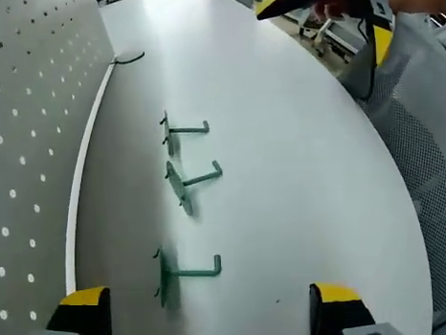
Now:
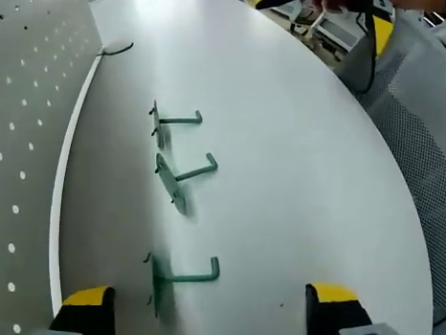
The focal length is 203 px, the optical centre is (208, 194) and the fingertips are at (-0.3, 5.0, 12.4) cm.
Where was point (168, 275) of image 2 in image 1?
[174, 270]
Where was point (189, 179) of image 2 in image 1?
[195, 184]
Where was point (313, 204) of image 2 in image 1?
[313, 208]
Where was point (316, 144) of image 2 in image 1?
[317, 151]
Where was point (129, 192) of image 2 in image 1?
[141, 196]
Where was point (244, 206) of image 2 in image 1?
[246, 209]
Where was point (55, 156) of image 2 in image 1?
[72, 162]
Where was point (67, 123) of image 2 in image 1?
[83, 131]
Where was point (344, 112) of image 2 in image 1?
[346, 119]
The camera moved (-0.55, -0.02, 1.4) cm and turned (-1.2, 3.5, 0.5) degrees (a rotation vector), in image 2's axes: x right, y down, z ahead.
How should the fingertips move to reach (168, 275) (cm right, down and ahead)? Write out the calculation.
Same point in image 1: (174, 270)
Lens distortion: small
Corrected for the turn = (174, 270) rotated by (1.2, -3.5, -0.5) degrees = (162, 266)
Disparity in y = 266 - 275 = -9 px, too small to triangulate
Depth ≈ 12.2 cm
Right of the camera ≈ -2.6 cm
Down from the camera ≈ 5.2 cm
From the fingertips = (right, down, depth) - fingertips = (-2.6, 5.2, 12.2) - (-0.3, 5.0, 12.4) = (-2.3, 0.2, -0.2) cm
Would closing now pinch that exact spot? maybe
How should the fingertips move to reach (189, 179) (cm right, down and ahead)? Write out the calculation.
Same point in image 1: (195, 184)
Lens distortion: small
Corrected for the turn = (195, 184) rotated by (1.2, -3.5, -0.5) degrees = (182, 180)
Disparity in x = 182 - 189 = -7 px, too small to triangulate
Depth ≈ 14.9 cm
Right of the camera = (x - centre x) * depth / focal length = (189 - 208) * 14.9 / 203 = -1.4 cm
Down from the camera = (y - centre y) * depth / focal length = (179 - 194) * 14.9 / 203 = -1.1 cm
From the fingertips = (right, down, depth) - fingertips = (-1.4, -1.1, 14.9) - (-0.3, 5.0, 12.4) = (-1.1, -6.1, 2.5) cm
Would closing now pinch that exact spot? no
